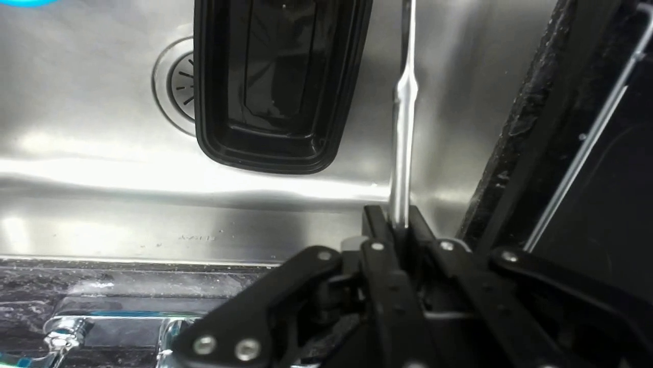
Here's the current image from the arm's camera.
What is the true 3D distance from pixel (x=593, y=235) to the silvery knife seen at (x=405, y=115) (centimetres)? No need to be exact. It comes to 17 centimetres.
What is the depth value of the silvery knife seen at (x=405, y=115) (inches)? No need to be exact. 6 inches, roughly.
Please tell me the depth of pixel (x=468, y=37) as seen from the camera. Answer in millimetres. Its depth is about 372 millimetres.
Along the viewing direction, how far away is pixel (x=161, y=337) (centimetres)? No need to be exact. Depth: 38 centimetres.
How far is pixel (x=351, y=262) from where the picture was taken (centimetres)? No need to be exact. Approximately 13 centimetres.
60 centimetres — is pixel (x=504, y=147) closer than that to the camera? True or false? True
